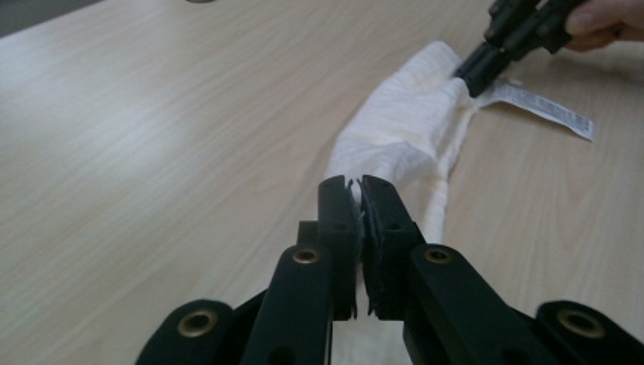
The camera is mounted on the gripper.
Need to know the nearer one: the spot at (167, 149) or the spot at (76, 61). The spot at (167, 149)
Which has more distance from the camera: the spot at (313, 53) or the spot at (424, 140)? The spot at (313, 53)
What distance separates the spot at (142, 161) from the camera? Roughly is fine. 24 cm
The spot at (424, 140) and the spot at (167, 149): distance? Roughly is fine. 19 cm
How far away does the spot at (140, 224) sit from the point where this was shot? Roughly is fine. 20 cm
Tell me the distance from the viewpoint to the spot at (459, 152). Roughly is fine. 25 cm
